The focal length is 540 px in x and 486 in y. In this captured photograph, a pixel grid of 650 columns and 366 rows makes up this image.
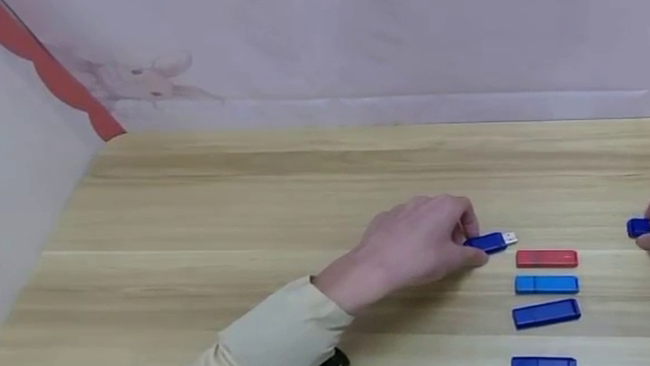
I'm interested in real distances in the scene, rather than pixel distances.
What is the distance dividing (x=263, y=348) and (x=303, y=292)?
4.6 centimetres

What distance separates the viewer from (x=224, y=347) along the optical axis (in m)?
0.37

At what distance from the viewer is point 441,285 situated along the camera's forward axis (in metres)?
0.47

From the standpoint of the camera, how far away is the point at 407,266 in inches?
15.02

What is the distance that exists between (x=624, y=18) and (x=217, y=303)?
484 mm

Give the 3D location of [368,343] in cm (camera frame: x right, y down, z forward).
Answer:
(3.7, 15.2, 45.9)

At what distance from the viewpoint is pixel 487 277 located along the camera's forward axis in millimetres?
463

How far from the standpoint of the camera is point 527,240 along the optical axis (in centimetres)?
47.6

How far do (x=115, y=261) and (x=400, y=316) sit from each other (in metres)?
0.30

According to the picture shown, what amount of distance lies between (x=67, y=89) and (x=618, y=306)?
0.62 metres

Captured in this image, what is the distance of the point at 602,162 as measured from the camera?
20.21 inches

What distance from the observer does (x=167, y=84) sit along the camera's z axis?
642 mm

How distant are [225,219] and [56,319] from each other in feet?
0.59

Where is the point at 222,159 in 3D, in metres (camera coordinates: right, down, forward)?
(-0.109, -0.027, 0.652)

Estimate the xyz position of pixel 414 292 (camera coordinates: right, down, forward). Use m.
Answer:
(0.079, 0.110, 0.478)

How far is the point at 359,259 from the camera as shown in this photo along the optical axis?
15.60 inches

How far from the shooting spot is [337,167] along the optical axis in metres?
0.60
